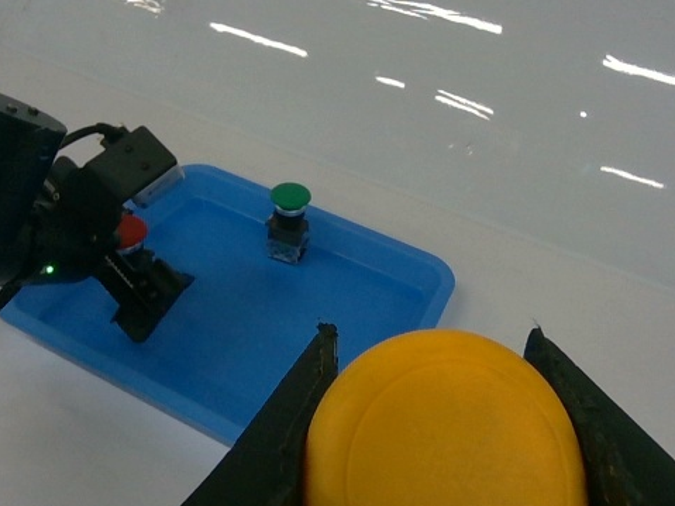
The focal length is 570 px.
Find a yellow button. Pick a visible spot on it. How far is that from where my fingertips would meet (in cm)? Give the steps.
Where the fingertips would meet: pixel (427, 352), depth ≈ 10.1 cm
Yellow button: pixel (443, 447), depth ≈ 6.9 cm
Forward = object depth - fingertip depth = 6.9 - 10.1 = -3.2 cm
Right of the fingertips ≈ -0.1 cm
Down from the fingertips ≈ 0.5 cm
Total distance = √(forward² + right² + down²) = √((-3.2)² + (-0.1)² + 0.5²) = 3.2 cm
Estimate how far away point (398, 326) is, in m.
0.521
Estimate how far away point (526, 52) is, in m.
0.638
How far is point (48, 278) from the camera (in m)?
0.368
